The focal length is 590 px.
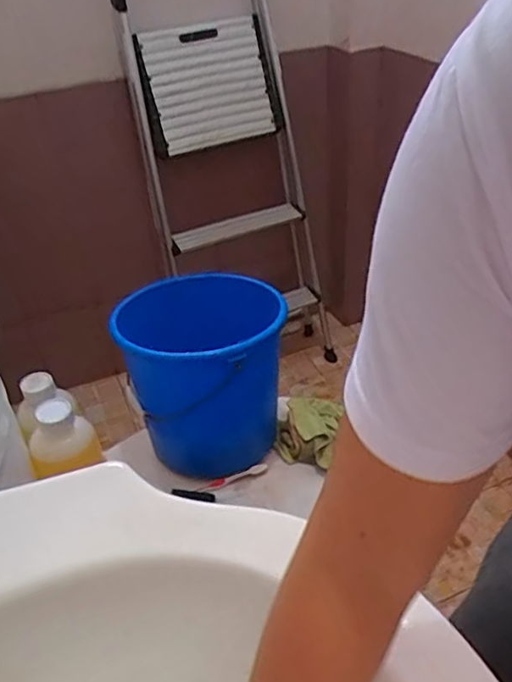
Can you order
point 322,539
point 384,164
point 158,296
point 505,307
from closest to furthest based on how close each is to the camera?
point 505,307
point 322,539
point 158,296
point 384,164

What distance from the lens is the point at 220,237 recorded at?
1.637m

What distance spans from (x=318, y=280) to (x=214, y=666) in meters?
1.386

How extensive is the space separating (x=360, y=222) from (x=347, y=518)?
5.570 feet

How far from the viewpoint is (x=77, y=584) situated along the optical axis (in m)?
0.476

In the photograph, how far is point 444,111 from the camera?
0.196 meters

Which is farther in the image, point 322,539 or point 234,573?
point 234,573

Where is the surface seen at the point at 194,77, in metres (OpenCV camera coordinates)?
(-0.142, -0.607, 1.392)

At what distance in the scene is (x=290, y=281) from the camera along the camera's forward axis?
2251 mm

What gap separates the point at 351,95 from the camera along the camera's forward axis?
161.0 cm

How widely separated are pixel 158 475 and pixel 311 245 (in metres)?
0.915

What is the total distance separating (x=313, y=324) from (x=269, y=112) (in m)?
0.717

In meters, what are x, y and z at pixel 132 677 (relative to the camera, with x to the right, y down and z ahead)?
(-0.101, 0.275, 0.474)

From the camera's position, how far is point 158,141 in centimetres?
138.7

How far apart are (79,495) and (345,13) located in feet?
4.586

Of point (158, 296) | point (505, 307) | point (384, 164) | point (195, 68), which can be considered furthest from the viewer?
point (384, 164)

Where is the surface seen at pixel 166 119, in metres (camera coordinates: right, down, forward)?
(-0.205, -0.507, 1.382)

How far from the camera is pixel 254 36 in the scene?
1.451 m

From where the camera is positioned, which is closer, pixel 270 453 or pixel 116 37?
pixel 270 453

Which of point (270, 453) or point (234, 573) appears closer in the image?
point (234, 573)

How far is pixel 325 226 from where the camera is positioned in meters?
1.763

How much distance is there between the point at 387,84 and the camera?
165.3 centimetres

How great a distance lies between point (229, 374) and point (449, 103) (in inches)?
25.95
